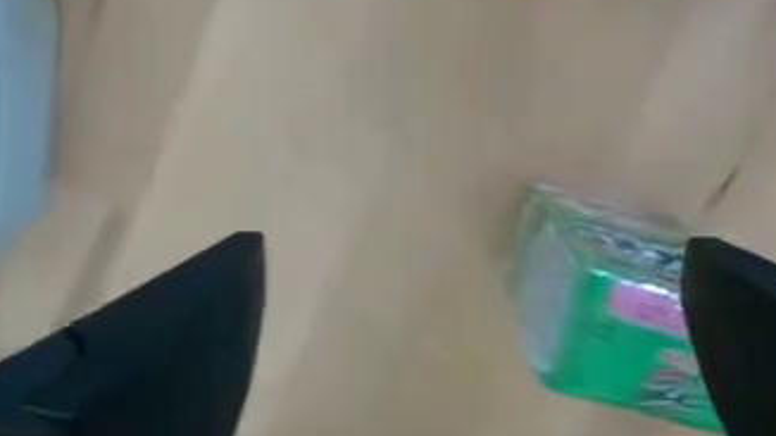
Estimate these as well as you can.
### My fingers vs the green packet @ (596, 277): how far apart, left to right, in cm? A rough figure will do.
right 5 cm

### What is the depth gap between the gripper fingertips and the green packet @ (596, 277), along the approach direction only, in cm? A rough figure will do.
about 10 cm

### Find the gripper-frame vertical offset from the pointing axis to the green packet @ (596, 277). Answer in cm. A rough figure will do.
down 6 cm

